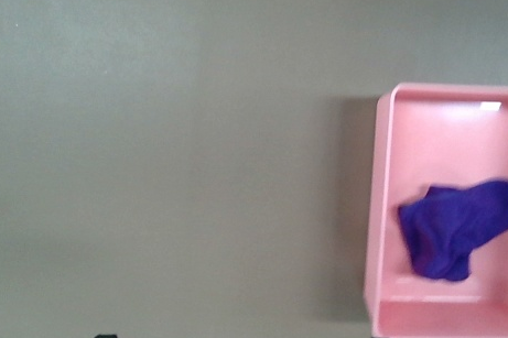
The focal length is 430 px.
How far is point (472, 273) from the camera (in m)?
0.637
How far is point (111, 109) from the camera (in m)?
0.581
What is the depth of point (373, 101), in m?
0.587
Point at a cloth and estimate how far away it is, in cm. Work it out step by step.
Pixel: (454, 220)
Edge pixels: (456, 188), (465, 277)
Apparent size = sqrt((465 - 456)^2 + (277 - 188)^2) = 89 px
True size: about 13.2 cm
Distance = focal length * true size / apparent size = 430 * 13.2 / 89 = 63.8 cm
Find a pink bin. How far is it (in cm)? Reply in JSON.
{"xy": [462, 135], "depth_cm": 59.8}
